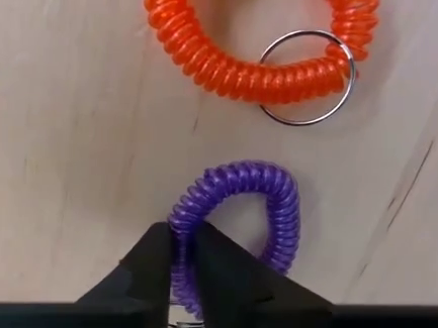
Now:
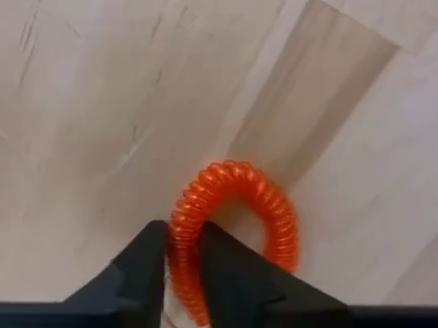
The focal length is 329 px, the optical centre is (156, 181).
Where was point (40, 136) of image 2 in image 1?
out of view
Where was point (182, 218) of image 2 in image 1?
moved
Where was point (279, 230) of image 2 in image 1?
moved
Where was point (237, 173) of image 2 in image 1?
moved
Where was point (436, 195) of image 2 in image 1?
out of view
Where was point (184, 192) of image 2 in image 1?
moved
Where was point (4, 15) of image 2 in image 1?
out of view
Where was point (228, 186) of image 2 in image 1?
moved
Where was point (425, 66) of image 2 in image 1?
out of view
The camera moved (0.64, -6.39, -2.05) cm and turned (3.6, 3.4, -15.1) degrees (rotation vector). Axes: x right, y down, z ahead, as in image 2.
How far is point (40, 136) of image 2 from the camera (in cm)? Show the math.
Match in image 1: out of view, so can't triangulate
Depth by eye ≈ 7.6 cm
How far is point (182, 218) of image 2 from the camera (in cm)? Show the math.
Match in image 1: it moved, so can't triangulate
Depth by eye ≈ 8.2 cm
